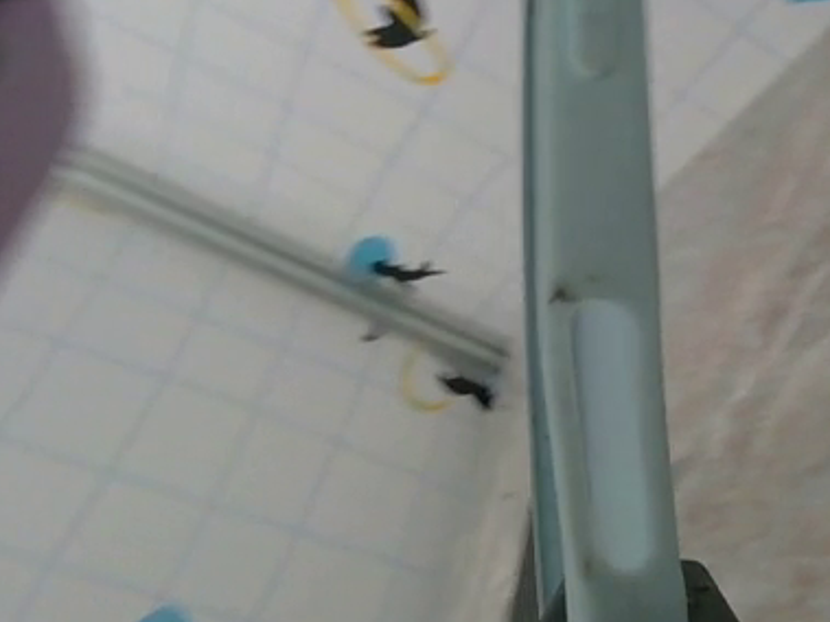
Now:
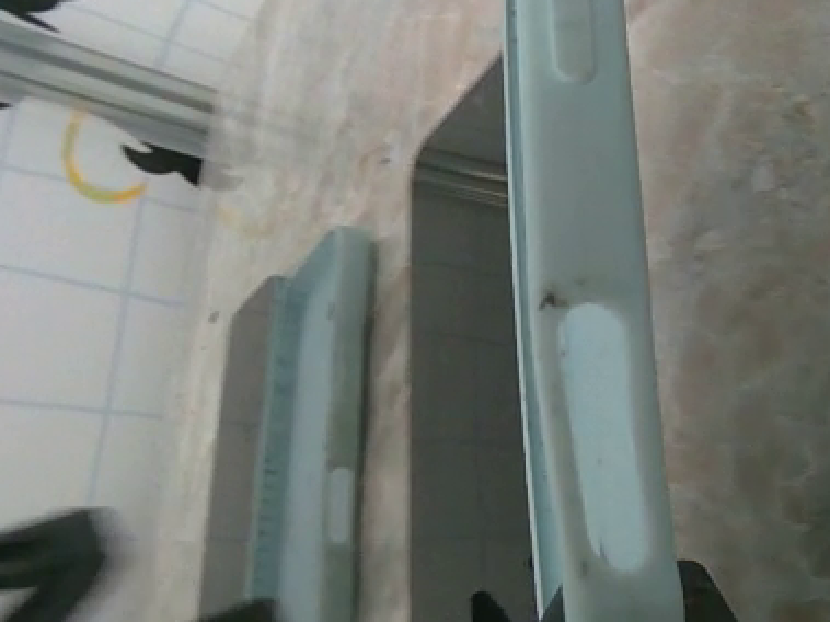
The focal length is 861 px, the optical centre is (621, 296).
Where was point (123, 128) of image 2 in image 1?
[444, 360]
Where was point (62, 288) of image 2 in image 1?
[386, 468]
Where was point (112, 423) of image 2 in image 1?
[401, 574]
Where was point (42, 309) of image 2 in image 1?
[371, 482]
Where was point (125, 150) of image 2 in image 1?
[441, 375]
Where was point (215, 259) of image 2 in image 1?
[508, 457]
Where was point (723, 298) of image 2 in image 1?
out of view
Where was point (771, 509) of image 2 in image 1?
out of view
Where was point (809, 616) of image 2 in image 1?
out of view
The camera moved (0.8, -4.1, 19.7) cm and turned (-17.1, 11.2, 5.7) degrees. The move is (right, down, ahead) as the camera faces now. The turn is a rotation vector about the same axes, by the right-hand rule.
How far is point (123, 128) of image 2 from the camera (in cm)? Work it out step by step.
Match in image 1: (444, 360)
Lens distortion: small
Without the rotation = (444, 360) rotated by (17.1, -11.2, -5.7) degrees = (247, 123)
Shift in x = 247 − 123 = 124 px
Pixels from centre = 247 − 621 = -374 px
Depth = (focal length × move right − pixels from centre × move ahead) / shift = (861 × 0.8 − (-374) × 19.7) / 124 = (688.8 − (-7367.8)) / 124 = 8056.6 / 124 = 65.0 cm
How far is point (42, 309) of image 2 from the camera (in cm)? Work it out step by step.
Match in image 1: (371, 482)
Lens distortion: too large to triangulate
Estimated depth ≈ 58.4 cm
